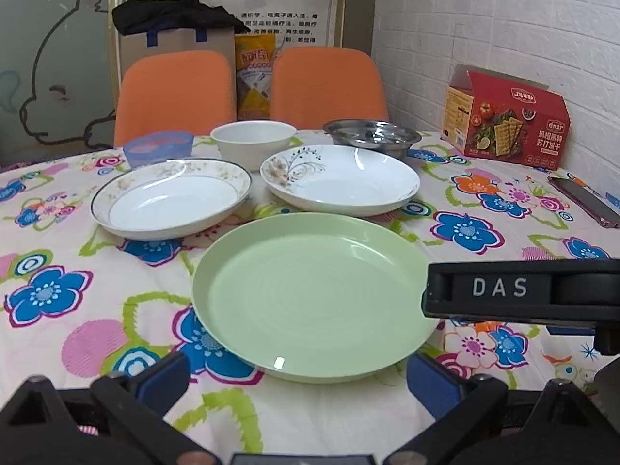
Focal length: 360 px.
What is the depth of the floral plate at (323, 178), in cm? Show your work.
Physical size: about 17.8 cm
Opposite edges: (260, 169), (418, 189)
Size in the image = sqrt((418 - 260)^2 + (189 - 169)^2) = 159 px
Depth = focal length * physical size / size in the image = 360 * 17.8 / 159 = 40.3 cm
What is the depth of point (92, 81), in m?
1.201
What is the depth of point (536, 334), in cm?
23.7
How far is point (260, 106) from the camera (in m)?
1.279
